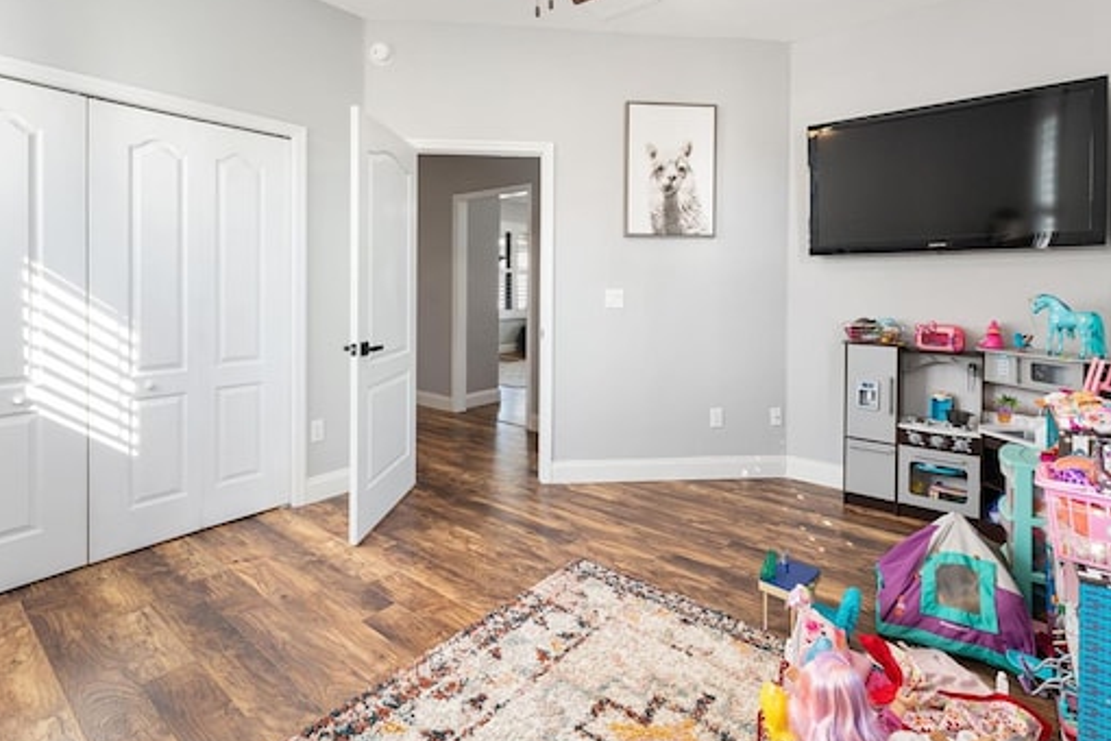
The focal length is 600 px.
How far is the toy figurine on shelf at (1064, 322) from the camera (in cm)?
264.6
